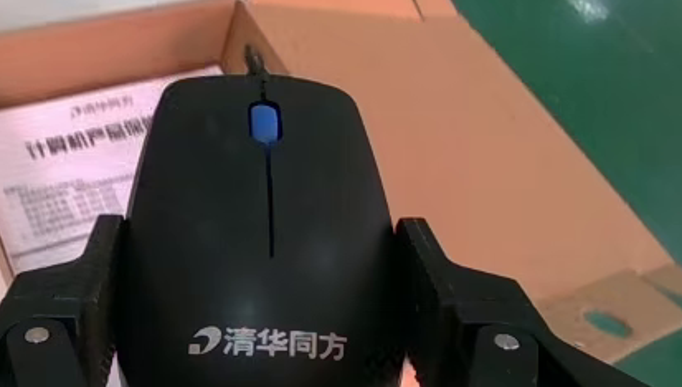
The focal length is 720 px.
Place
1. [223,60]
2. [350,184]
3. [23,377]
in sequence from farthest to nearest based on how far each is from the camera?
[223,60]
[350,184]
[23,377]

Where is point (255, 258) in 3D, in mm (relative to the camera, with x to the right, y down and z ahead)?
(-16, 12, 130)

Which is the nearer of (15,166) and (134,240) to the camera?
(134,240)

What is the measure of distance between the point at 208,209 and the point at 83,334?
0.112ft

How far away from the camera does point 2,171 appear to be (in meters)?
0.358

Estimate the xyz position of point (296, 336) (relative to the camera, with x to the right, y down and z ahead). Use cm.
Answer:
(-0.8, 2.5, 12.6)

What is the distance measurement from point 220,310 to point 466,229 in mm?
276

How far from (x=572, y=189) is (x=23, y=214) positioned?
12.94 inches

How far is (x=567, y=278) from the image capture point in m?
0.409

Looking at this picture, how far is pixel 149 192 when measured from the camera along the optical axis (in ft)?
0.468

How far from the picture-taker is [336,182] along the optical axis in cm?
14.6

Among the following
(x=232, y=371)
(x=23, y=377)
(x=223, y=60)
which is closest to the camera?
(x=23, y=377)

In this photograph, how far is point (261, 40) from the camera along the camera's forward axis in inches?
16.06

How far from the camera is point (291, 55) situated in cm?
40.6

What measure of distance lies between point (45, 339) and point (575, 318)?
31.8 cm

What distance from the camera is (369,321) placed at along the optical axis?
0.445 feet

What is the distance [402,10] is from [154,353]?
0.417m

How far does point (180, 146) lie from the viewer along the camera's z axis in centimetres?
14.6

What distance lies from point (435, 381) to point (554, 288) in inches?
10.99

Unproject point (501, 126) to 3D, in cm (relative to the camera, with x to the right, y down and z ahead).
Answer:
(9.9, -4.2, 48.1)

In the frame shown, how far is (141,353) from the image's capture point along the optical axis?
130mm

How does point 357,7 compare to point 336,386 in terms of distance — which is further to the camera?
point 357,7

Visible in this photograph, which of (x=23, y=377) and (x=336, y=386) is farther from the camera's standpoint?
(x=336, y=386)
